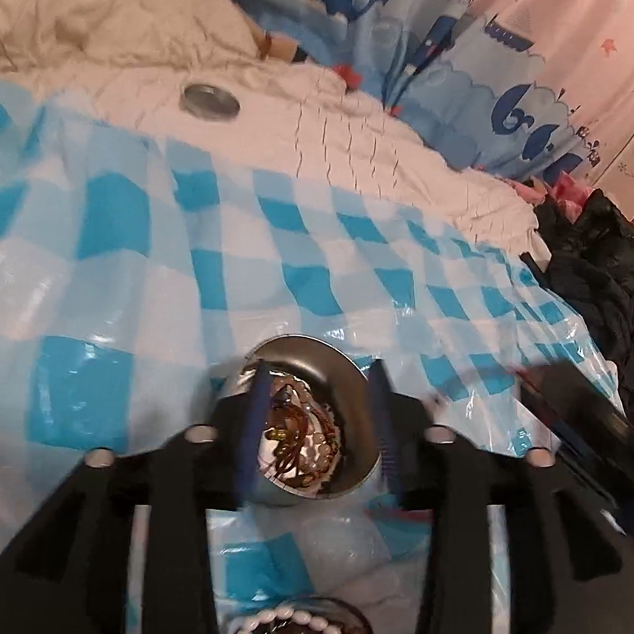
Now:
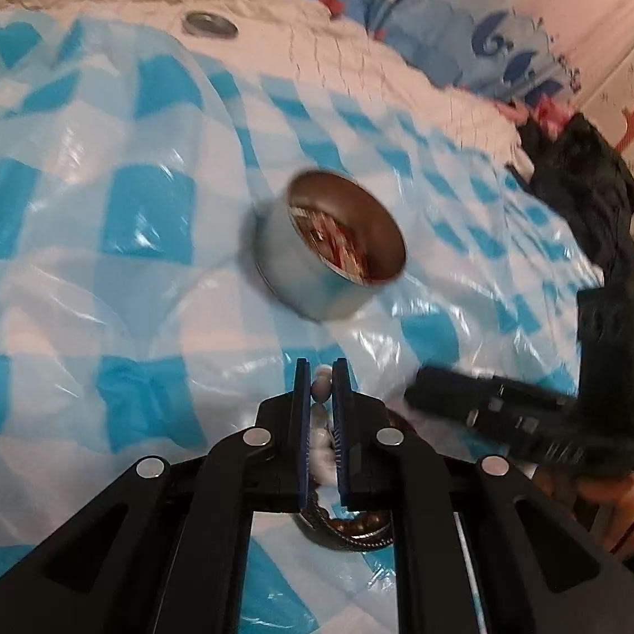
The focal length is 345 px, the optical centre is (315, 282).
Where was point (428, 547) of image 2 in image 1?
on the gripper
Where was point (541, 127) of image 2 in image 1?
[559, 206]
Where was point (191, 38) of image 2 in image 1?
[186, 117]
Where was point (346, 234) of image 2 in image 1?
[318, 402]
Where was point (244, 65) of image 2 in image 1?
[238, 156]
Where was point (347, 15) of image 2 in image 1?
[363, 88]
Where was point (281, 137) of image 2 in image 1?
[261, 263]
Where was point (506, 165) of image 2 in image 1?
[522, 255]
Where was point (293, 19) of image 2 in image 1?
[304, 93]
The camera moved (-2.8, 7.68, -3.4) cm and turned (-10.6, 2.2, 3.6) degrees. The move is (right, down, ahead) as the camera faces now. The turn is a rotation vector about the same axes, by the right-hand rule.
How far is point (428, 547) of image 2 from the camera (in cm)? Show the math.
In image 1: it moves with the camera, so can't triangulate
Depth: about 4.3 cm
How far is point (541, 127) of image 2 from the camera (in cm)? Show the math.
In image 1: (559, 206)
Lens distortion: too large to triangulate
Depth: about 103.4 cm
